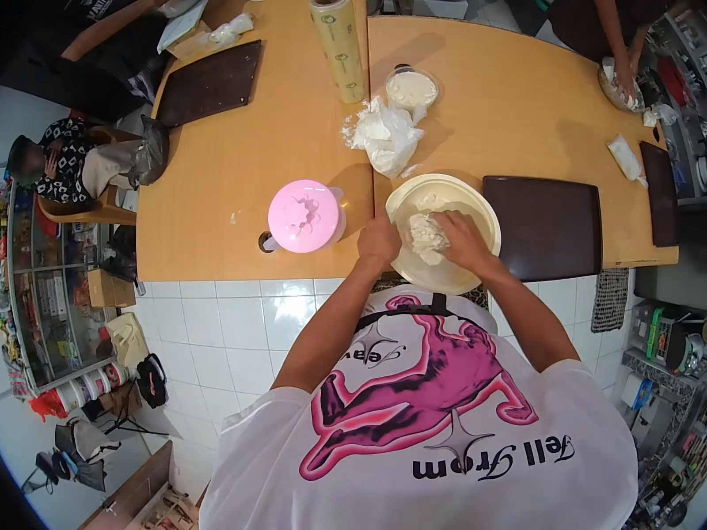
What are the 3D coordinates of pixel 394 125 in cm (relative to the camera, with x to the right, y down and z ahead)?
(6.8, -24.9, 43.4)

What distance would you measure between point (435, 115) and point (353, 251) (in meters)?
0.373

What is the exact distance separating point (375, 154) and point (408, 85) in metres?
0.221

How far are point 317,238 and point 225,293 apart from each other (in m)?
1.185

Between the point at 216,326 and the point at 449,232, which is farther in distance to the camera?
the point at 216,326

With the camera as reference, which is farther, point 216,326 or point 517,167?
point 216,326

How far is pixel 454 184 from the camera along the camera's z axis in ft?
1.538

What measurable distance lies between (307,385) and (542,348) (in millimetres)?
324

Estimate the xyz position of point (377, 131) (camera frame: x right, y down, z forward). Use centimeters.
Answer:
(4.5, -27.1, 50.4)

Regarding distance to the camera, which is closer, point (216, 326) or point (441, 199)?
point (441, 199)

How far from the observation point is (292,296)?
1386 millimetres

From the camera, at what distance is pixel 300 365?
13.60 inches

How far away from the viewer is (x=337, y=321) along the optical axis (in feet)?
1.252

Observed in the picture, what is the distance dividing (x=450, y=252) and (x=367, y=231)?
0.156 meters

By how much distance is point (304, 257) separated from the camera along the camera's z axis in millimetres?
585

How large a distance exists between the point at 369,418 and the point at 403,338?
13.3 centimetres

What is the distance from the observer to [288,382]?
0.329 metres

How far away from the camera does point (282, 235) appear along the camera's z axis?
0.438 metres

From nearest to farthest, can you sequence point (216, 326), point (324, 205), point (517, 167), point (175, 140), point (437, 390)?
point (437, 390)
point (324, 205)
point (517, 167)
point (175, 140)
point (216, 326)

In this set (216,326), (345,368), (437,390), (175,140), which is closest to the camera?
(437,390)

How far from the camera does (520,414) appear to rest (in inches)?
7.11

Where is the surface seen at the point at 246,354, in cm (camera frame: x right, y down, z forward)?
(-61.6, 50.6, 140.8)

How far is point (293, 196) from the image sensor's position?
421 millimetres
